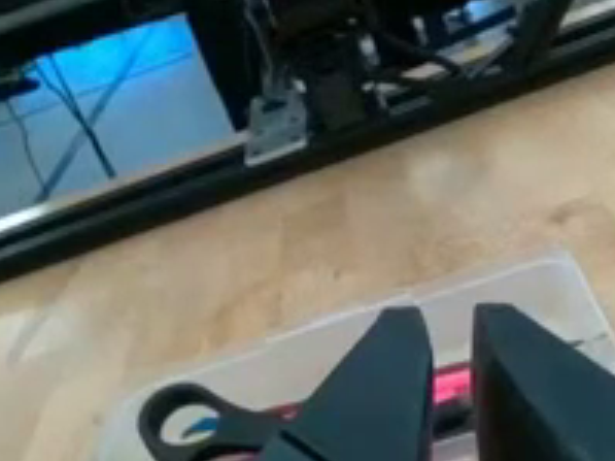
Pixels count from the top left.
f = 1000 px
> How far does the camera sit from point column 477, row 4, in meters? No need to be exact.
1.06 m
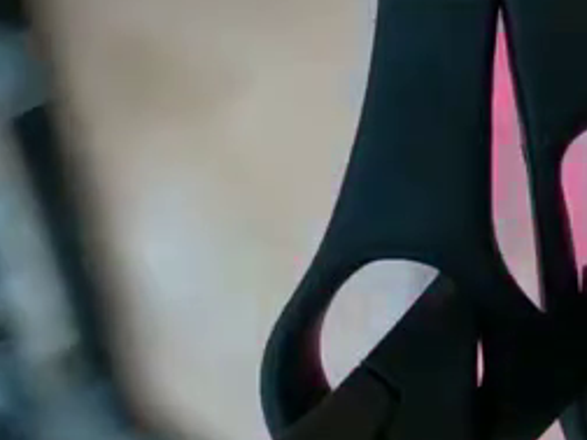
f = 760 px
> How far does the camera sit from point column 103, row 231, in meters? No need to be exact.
0.56 m
